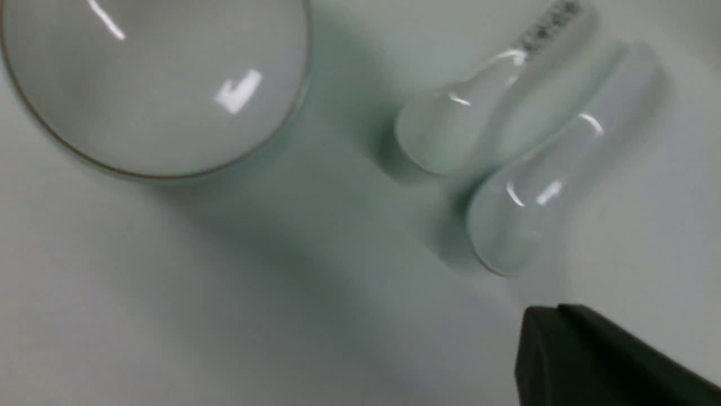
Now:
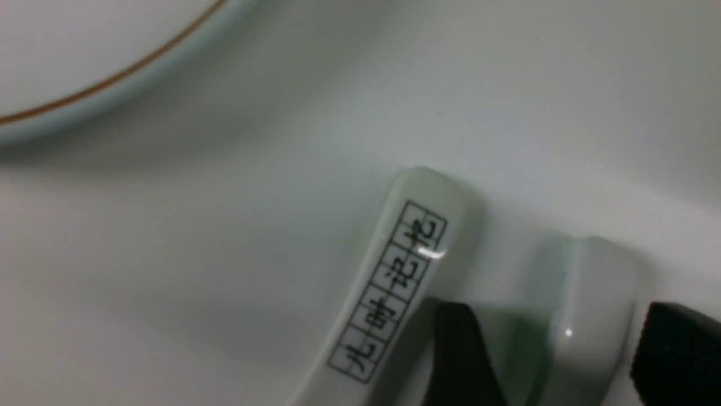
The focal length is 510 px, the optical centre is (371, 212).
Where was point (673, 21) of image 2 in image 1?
out of view
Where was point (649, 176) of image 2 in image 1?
[706, 59]
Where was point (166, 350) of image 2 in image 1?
[465, 42]
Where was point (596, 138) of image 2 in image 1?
[688, 31]
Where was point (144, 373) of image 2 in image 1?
[452, 48]
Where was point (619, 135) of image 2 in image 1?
[699, 35]
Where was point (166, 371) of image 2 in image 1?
[461, 51]
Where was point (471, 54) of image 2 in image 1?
out of view
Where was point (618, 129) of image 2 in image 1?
[699, 32]
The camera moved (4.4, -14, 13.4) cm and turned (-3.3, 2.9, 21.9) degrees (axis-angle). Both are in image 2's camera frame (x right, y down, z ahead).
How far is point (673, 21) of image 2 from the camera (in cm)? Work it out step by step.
Match in image 1: out of view, so can't triangulate
Depth ≈ 12.9 cm
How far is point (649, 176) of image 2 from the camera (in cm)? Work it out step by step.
Match in image 1: (706, 59)
Lens distortion: small
Corrected for the turn = (706, 59) rotated by (3.3, -2.9, -21.9) degrees = (593, -78)
Disparity in y = -78 − 176 = -254 px
Pixels from centre = -78 − 212 = -290 px
Depth = (focal length × move down − pixels from centre × move ahead) ÷ disparity = (510 × (-14) − (-290) × 13.4) ÷ (-254) = (-7140 − (-3886)) ÷ (-254) = -3254 ÷ (-254) = 12.8 cm
